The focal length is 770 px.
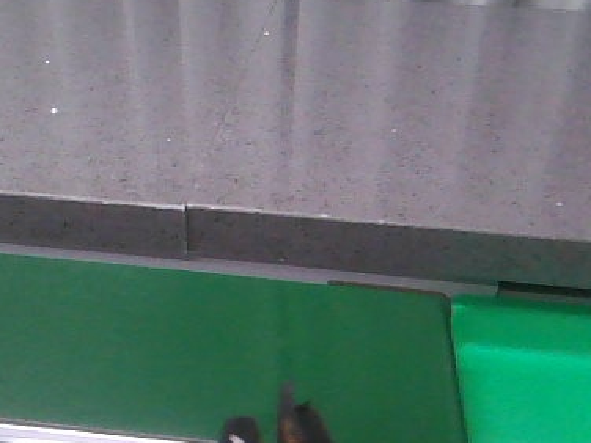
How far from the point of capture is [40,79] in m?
0.739

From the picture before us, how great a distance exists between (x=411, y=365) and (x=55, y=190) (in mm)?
277

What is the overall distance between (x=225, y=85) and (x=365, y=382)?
1.332 feet

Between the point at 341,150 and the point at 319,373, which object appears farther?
the point at 341,150

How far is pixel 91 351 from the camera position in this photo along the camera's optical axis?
1.410 ft

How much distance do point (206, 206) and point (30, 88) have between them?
10.94 inches

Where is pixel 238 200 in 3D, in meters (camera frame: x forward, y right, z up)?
(0.546, -0.041, 0.015)

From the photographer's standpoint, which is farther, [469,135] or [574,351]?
[469,135]

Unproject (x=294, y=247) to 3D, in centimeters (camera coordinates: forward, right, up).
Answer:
(54.4, -0.1, -1.8)

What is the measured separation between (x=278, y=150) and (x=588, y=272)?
248 mm

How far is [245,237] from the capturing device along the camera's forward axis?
542 millimetres

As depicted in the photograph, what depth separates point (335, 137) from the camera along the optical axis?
65.4 centimetres

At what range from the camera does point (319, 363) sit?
1.424ft

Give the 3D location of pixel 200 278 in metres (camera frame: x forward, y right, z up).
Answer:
(0.496, -0.061, -0.037)

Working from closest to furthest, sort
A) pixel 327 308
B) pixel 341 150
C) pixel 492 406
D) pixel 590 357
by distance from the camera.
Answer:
pixel 327 308, pixel 492 406, pixel 590 357, pixel 341 150

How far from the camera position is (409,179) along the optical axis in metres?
0.588

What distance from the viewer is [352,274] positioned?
0.553 m

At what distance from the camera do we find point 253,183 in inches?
22.42

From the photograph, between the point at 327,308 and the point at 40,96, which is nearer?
the point at 327,308

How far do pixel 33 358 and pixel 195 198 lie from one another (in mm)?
172

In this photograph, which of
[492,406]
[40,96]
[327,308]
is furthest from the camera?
[40,96]

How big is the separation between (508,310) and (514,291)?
0.015 m

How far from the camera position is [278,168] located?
59.3 centimetres
